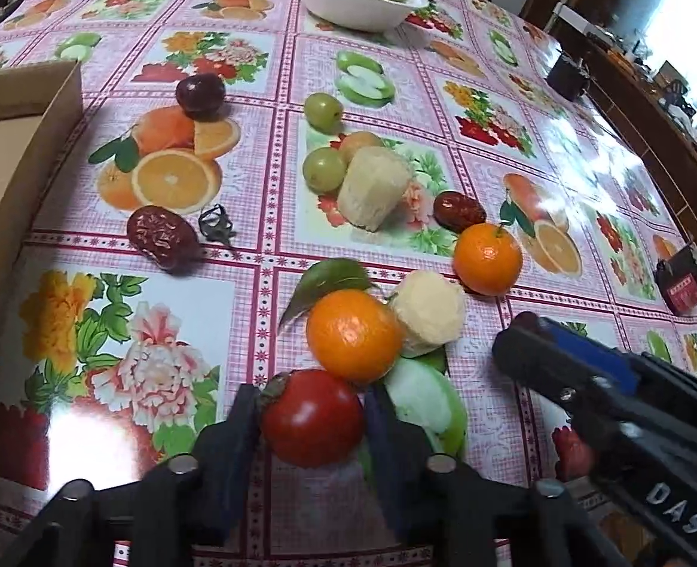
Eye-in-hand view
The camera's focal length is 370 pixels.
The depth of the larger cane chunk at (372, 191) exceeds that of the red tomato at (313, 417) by 6.2 cm.
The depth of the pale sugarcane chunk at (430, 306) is 13.7 cm.
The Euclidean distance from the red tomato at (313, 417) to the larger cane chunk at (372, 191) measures 10.3 cm.
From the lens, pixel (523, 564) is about 5.4 cm away.
